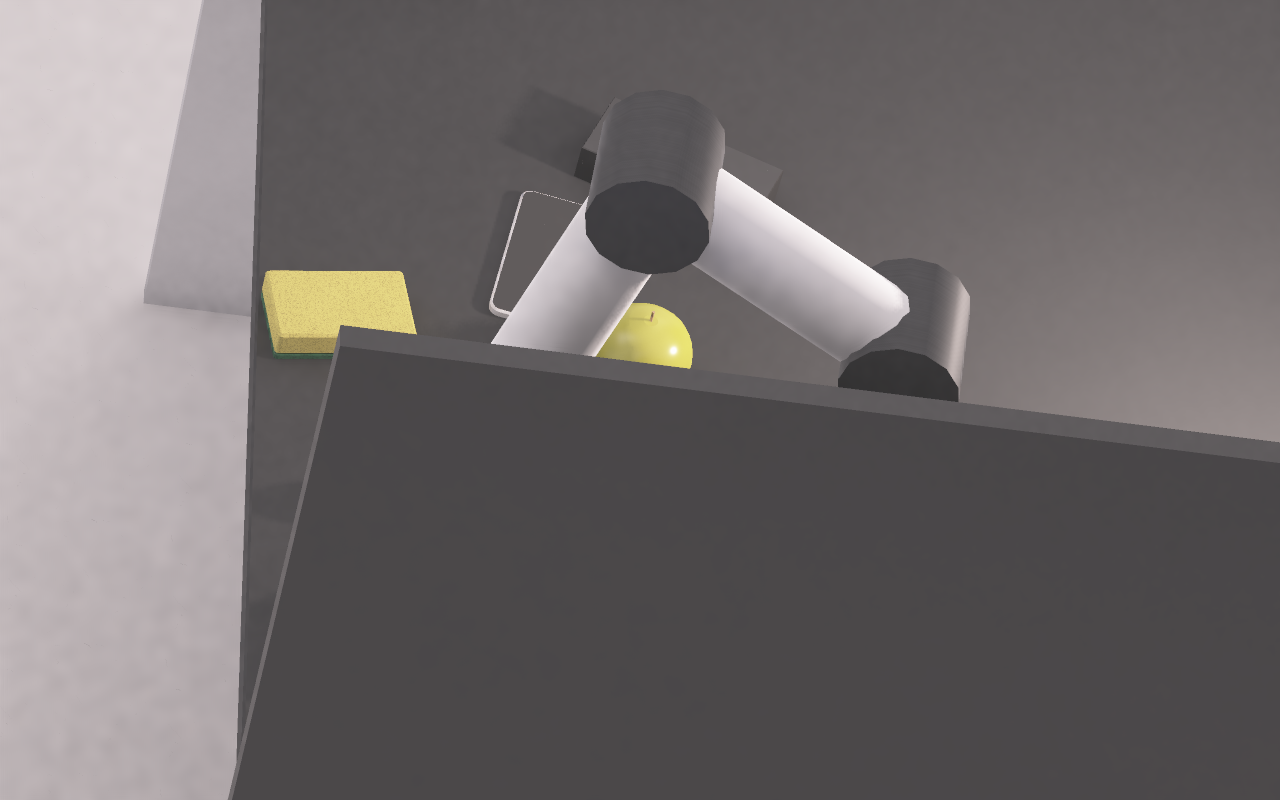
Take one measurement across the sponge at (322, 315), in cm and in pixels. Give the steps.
Real size ≈ 11.8 cm
Edge pixels: (265, 315), (411, 315)
Size in the image = 411 − 265 = 146 px
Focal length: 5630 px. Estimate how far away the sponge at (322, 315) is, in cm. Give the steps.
Distance = focal length × real size / size in the image = 5630 × 11.8 / 146 = 455.0 cm
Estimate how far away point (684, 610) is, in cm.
399.8
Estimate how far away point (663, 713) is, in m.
4.079
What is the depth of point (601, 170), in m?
3.927
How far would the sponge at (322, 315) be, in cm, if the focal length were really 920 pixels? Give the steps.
Distance = focal length × real size / size in the image = 920 × 11.8 / 146 = 74.4 cm
